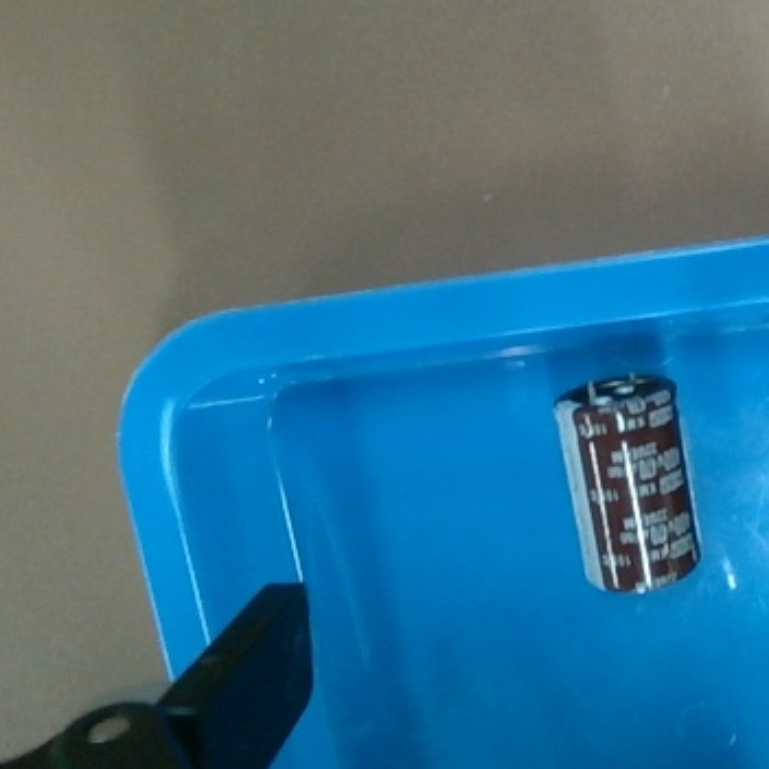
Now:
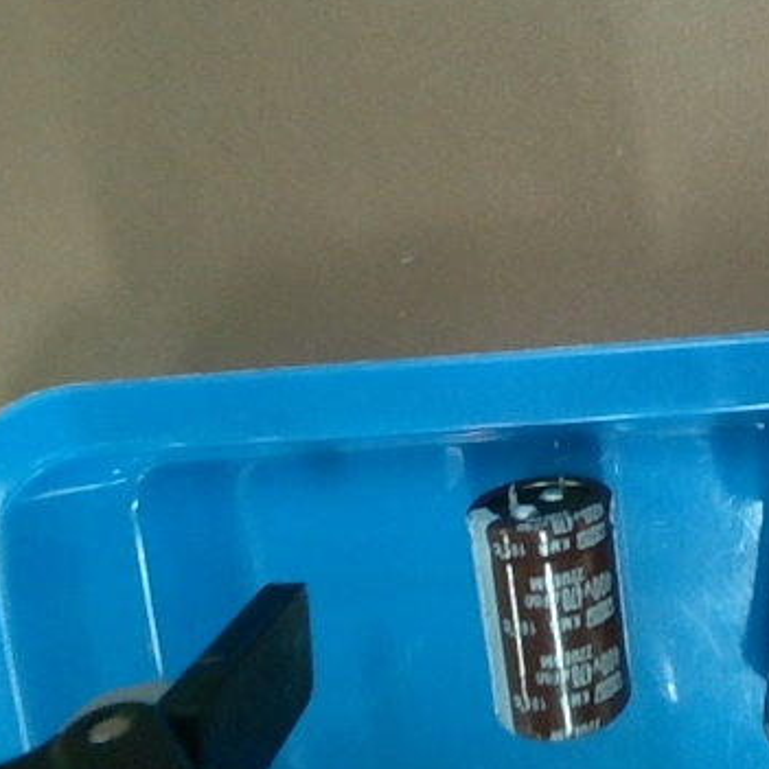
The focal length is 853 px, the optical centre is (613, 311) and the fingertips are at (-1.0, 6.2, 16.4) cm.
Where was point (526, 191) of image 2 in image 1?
[587, 132]
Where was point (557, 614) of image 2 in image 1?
[635, 482]
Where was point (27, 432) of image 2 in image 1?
[187, 356]
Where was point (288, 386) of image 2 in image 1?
[401, 299]
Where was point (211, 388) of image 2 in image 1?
[338, 305]
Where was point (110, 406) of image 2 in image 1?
[256, 326]
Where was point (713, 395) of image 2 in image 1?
[754, 290]
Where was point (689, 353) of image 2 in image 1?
[732, 254]
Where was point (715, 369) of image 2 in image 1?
[755, 267]
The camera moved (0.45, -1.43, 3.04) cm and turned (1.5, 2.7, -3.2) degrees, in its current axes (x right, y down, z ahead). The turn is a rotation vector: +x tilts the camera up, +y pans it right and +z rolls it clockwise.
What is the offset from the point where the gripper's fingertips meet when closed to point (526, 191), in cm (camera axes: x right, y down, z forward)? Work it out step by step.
In image 1: (587, 132)
Lens distortion: small
Without the rotation = (587, 132) rotated by (-1.5, -2.7, 3.2) degrees = (556, 153)
Parallax in y = 153 - 191 = -38 px
Pixels from centre = 153 - 311 = -158 px
Depth = (focal length * move down - pixels from centre * move ahead) / parallax = (853 * (-1.43) - (-158) * 3.04) / (-38) = (-1219.79 - (-480.32)) / (-38) = -739.47 / (-38) = 19.5 cm
Right of the camera = (x - centre x) * depth / focal length = (526 - 613) * 19.5 / 853 = -2.0 cm
Down from the camera = (y - centre y) * depth / focal length = (191 - 311) * 19.5 / 853 = -2.7 cm
From the fingertips = (right, down, depth) - fingertips = (-2.0, -2.7, 19.5) - (-1.0, 6.2, 16.4) = (-1.0, -8.9, 3.1) cm
If I closed now, would that point be between the fingertips? no
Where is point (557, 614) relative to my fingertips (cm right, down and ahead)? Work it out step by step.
In image 1: (635, 482)
Lens distortion: small
Without the rotation = (635, 482) rotated by (-1.5, -2.7, 3.2) degrees = (585, 505)
Parallax in y = 505 - 614 = -109 px
Pixels from centre = 505 - 311 = 194 px
Depth = (focal length * move down - pixels from centre * move ahead) / parallax = (853 * (-1.43) - 194 * 3.04) / (-109) = (-1219.79 - 589.76) / (-109) = -1809.55 / (-109) = 16.6 cm
Right of the camera = (x - centre x) * depth / focal length = (557 - 613) * 16.6 / 853 = -1.1 cm
Down from the camera = (y - centre y) * depth / focal length = (614 - 311) * 16.6 / 853 = 5.9 cm
From the fingertips = (right, down, depth) - fingertips = (-1.1, 5.9, 16.6) - (-1.0, 6.2, 16.4) = (-0.1, -0.3, 0.2) cm
If I closed now, would that point be between the fingertips? yes
